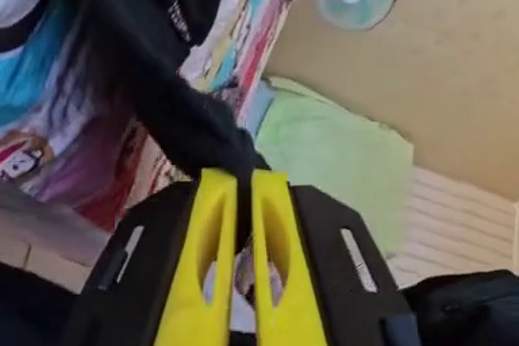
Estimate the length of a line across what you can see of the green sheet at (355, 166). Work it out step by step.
Physical span ≈ 101.2 cm
Edges: (272, 103), (406, 204)
Span in pixels = √((406 - 272)² + (204 - 103)²) = 168 px
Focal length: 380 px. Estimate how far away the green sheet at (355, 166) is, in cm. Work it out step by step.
Depth = focal length · physical span / span in pixels = 380 · 101.2 / 168 = 228.9 cm
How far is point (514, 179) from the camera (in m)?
2.35
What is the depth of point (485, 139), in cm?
212.2
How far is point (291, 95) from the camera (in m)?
2.23
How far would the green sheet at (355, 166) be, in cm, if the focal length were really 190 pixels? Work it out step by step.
Depth = focal length · physical span / span in pixels = 190 · 101.2 / 168 = 114.5 cm
